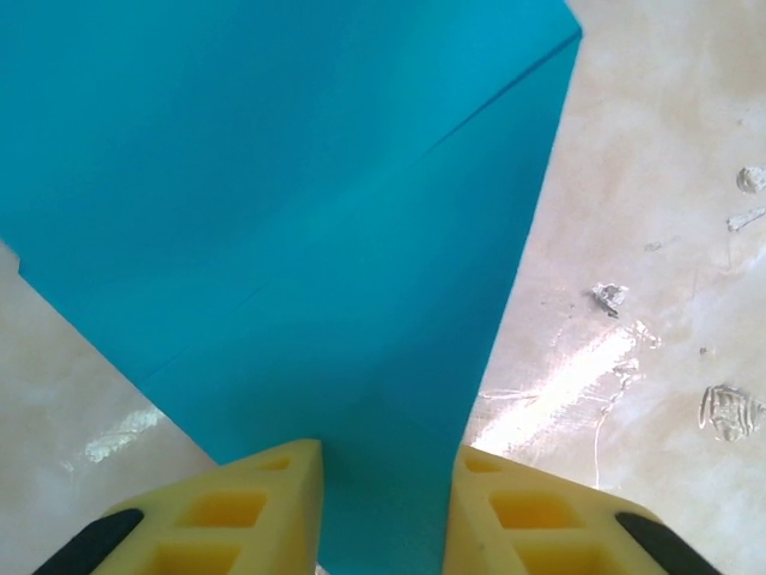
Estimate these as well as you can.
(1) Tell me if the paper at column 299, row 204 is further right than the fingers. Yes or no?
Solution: no
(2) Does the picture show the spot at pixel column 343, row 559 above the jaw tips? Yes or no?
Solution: No.
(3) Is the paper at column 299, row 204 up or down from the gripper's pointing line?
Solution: To aim directly at the paper at column 299, row 204, the end effector must shift, in its own frame, up.
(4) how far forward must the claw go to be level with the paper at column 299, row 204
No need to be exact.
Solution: Along where the gripper points, the separation between its tips and the paper at column 299, row 204 is 0.03 m.
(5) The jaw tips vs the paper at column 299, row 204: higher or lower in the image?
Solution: In the image, the jaw tips appear lower than the paper at column 299, row 204.
